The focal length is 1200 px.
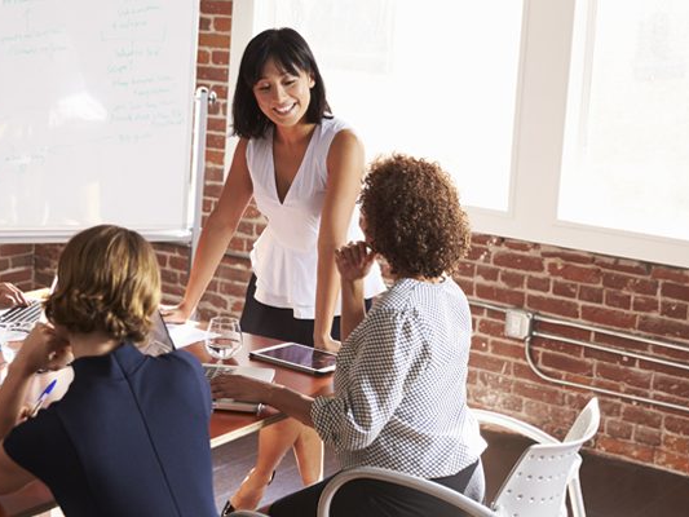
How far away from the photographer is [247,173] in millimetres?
3737

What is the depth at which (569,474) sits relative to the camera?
2.65 m

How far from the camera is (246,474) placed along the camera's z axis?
4.45 metres

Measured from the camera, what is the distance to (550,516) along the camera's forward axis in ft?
8.77

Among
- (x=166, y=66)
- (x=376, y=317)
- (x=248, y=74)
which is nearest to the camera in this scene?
(x=376, y=317)

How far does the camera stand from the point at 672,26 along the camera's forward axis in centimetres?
473

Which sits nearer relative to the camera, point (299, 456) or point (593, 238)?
point (299, 456)

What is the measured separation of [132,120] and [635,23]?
2.01 meters

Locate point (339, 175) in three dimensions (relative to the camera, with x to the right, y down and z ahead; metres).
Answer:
(-0.02, -0.24, 3.47)

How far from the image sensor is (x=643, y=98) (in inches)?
190

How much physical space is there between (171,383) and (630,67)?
124 inches

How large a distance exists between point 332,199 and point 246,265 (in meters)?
2.27

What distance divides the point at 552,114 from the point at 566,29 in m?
0.34

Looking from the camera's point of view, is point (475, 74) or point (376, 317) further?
point (475, 74)

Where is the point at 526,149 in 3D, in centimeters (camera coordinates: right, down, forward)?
(75, -45, 498)

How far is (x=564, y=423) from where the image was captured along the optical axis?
200 inches

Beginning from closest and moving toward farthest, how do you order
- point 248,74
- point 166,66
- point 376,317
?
point 376,317 < point 248,74 < point 166,66

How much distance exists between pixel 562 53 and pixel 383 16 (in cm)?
85

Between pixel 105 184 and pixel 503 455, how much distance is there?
6.33 ft

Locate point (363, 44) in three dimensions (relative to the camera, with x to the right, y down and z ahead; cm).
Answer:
(9, -94, 533)

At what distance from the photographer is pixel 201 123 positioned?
4.88 metres

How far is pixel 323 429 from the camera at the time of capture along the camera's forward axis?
2.65m

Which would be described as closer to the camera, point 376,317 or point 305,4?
point 376,317
